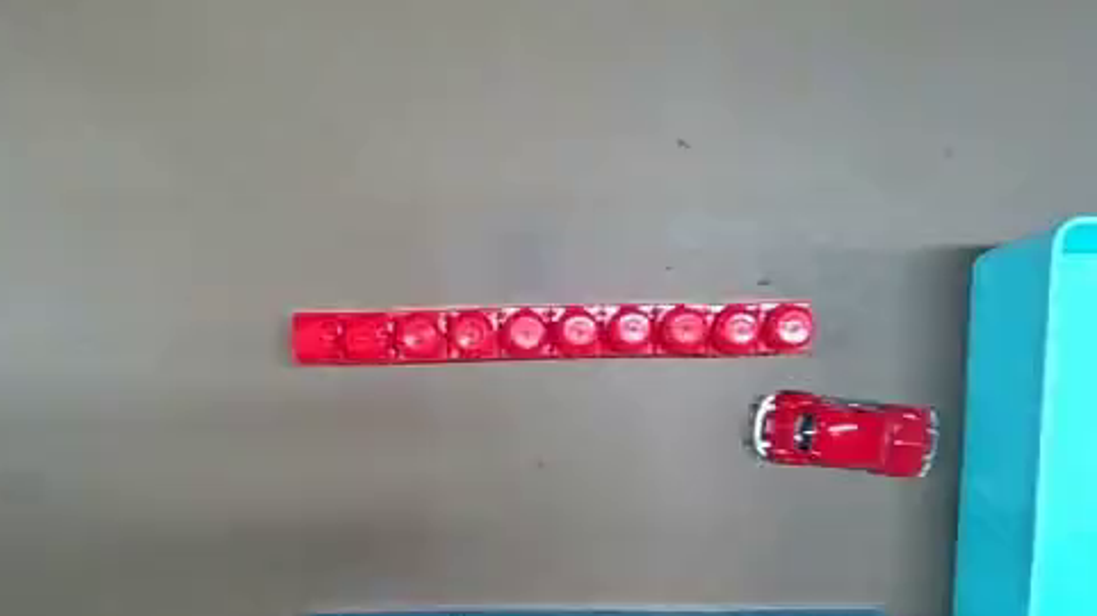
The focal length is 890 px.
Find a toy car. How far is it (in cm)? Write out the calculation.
Position in the image: (844, 434)
Endpoints: (750, 422), (936, 446)
Size in the image = √((936 - 750)² + (446 - 422)²) = 188 px
Real size ≈ 11.2 cm
Distance = focal length × real size / size in the image = 890 × 11.2 / 188 = 53.0 cm
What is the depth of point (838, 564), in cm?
58.2
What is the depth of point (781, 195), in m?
0.553
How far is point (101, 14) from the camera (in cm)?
54.3
